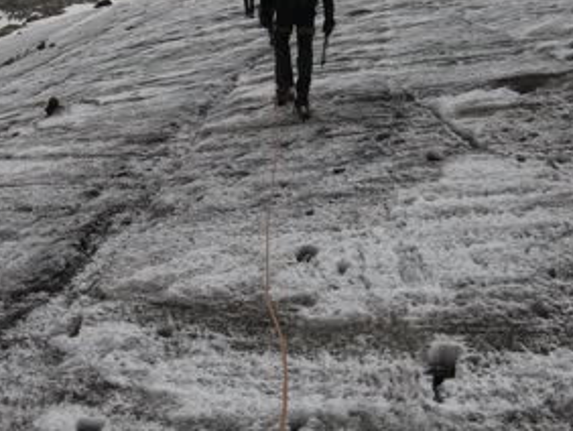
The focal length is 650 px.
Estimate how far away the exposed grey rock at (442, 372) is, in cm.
368.6
